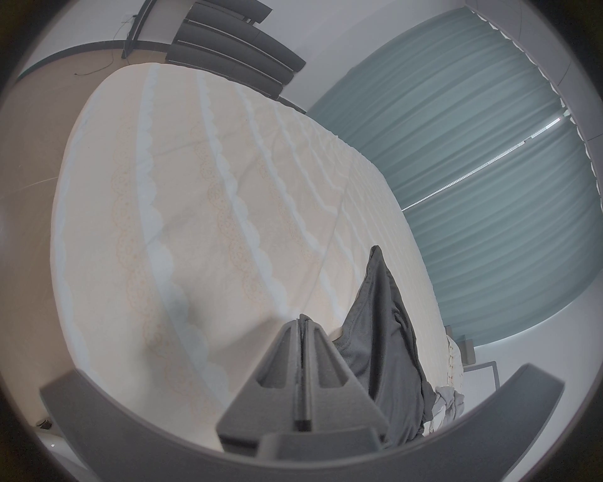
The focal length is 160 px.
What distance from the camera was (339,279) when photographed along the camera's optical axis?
8.15 inches

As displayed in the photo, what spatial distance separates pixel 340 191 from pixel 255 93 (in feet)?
0.885

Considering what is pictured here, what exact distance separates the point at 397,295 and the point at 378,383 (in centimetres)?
18.6

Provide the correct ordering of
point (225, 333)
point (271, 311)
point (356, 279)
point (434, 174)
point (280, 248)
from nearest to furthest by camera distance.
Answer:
point (225, 333) < point (271, 311) < point (280, 248) < point (356, 279) < point (434, 174)

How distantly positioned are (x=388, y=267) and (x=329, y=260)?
24.3 centimetres

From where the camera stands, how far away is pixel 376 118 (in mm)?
1311

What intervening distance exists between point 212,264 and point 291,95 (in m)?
2.158

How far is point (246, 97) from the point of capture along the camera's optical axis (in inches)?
8.76

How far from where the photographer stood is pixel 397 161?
1.300m

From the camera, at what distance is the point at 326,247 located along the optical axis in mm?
210

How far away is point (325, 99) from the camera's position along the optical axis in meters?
1.579

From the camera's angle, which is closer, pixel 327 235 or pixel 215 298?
pixel 215 298

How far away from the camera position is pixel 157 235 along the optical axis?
9.0 cm

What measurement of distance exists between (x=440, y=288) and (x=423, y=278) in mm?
845

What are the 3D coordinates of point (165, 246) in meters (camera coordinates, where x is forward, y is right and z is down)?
(0.092, -0.093, 0.004)

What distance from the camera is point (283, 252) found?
0.163 meters

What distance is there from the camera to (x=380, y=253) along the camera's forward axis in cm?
31.6

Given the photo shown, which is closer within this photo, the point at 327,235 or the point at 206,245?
the point at 206,245

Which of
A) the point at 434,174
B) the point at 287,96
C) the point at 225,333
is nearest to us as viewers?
the point at 225,333

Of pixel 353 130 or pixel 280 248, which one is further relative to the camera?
pixel 353 130

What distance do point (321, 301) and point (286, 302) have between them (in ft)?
0.154

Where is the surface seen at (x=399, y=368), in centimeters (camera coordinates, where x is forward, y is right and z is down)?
(23.2, 18.9, 24.7)

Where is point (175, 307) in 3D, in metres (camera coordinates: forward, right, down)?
(0.083, -0.080, 0.042)
